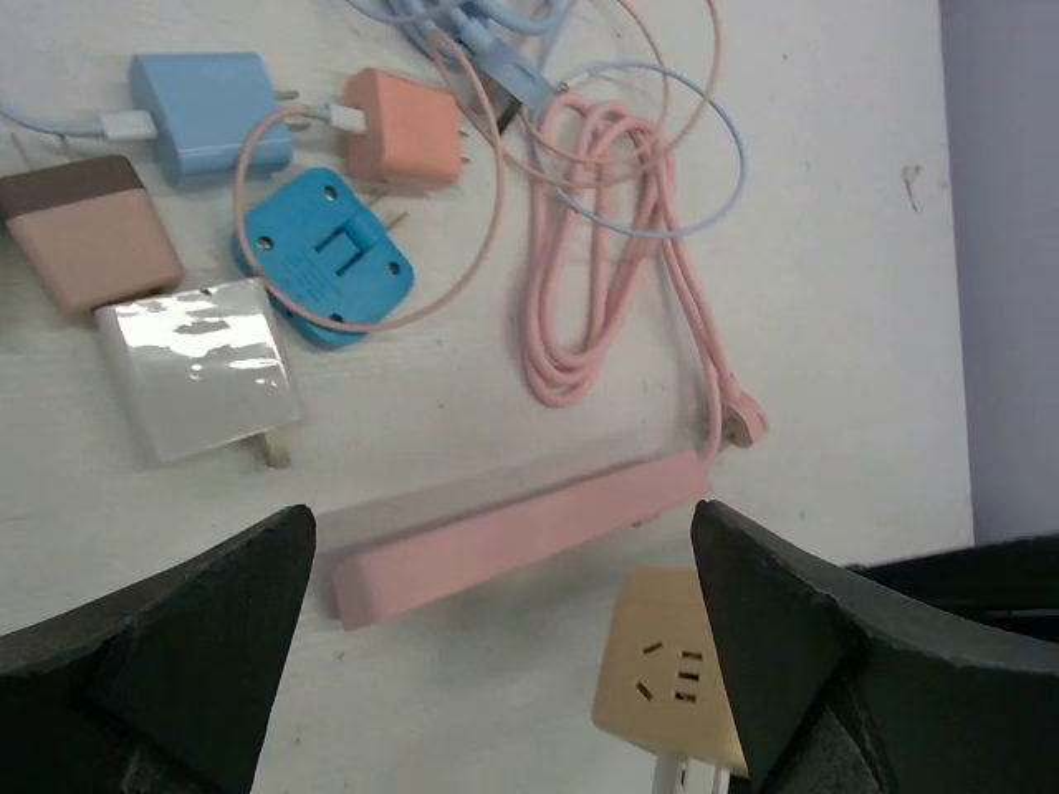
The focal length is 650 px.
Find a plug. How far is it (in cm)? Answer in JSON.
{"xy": [83, 219], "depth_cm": 20.6}
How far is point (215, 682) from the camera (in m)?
0.099
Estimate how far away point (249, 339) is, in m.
0.233
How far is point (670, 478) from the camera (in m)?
0.336
